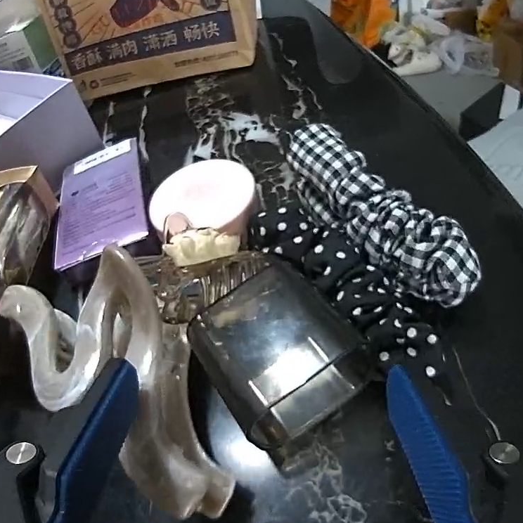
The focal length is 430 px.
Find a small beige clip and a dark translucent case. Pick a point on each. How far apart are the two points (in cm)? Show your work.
Small beige clip: at (201, 247), depth: about 14.1 cm
Dark translucent case: at (287, 366), depth: about 12.0 cm
Difference across the image: about 4.4 cm
Depth difference = 14.1 - 12.0 = 2.1 cm
Total distance = sqrt(difference across the image^2 + depth difference^2) = sqrt(4.4^2 + 2.1^2) = 4.9 cm
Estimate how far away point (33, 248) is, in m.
0.205
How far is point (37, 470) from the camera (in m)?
0.066
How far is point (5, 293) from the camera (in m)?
0.162
